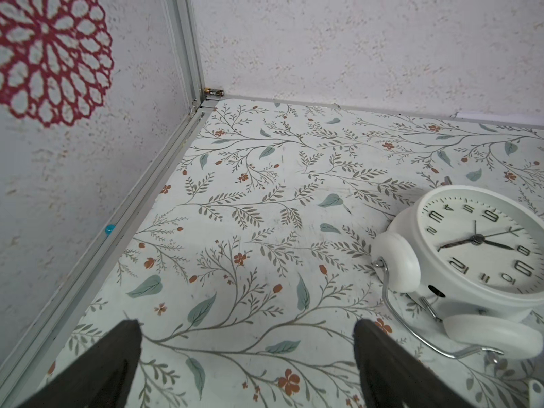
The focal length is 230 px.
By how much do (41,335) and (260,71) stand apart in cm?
49.1

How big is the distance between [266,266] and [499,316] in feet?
0.582

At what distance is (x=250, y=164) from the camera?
319mm

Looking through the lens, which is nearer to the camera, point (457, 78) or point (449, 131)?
point (449, 131)

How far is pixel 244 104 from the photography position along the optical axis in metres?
0.410

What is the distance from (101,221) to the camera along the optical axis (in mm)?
289

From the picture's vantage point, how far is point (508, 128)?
0.381 meters

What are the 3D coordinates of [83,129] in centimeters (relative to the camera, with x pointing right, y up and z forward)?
(-21.6, 8.1, 24.0)

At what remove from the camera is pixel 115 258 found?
0.232 m

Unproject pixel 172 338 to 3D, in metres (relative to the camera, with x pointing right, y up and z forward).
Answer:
(-0.086, -0.107, 0.188)

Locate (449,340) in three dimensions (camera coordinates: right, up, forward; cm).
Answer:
(14.3, -10.4, 20.2)

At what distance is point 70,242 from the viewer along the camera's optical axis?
252 millimetres

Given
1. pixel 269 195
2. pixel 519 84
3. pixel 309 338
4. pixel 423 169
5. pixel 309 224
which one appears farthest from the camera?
pixel 519 84

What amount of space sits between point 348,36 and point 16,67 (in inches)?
17.26

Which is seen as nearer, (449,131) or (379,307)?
(379,307)

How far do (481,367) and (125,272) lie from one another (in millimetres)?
313

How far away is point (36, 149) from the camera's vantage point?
200 millimetres

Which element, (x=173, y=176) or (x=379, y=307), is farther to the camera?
(x=173, y=176)

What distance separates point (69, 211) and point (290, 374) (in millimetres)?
283

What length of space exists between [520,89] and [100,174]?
0.643m

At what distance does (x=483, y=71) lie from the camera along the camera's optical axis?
1.303 feet

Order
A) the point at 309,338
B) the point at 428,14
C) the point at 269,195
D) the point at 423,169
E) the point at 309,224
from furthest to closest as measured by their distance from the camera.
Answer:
the point at 428,14 > the point at 423,169 > the point at 269,195 > the point at 309,224 > the point at 309,338

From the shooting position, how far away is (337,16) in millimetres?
380
